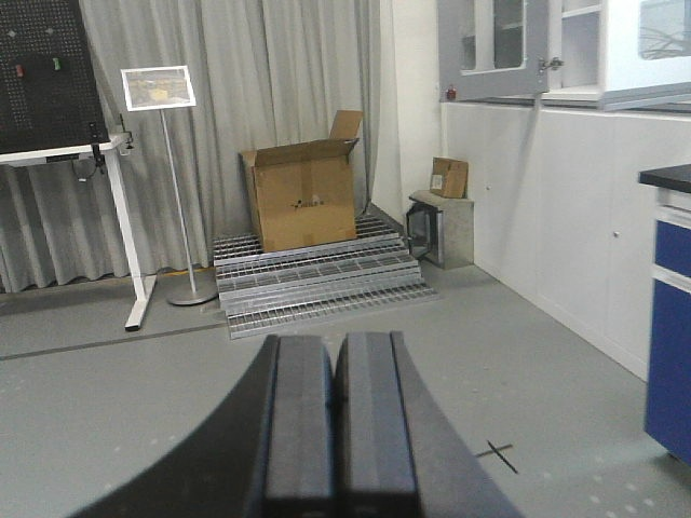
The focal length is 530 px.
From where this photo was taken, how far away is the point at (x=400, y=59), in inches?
About 116.5 inches.
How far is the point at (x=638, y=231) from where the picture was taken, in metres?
About 1.649 metres.
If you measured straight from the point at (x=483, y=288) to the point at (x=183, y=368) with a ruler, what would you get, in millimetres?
About 1393 millimetres.
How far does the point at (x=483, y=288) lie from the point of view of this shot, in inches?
About 99.2 inches.
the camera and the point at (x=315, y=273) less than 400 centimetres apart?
Yes.
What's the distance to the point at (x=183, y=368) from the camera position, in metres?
About 2.036 metres.
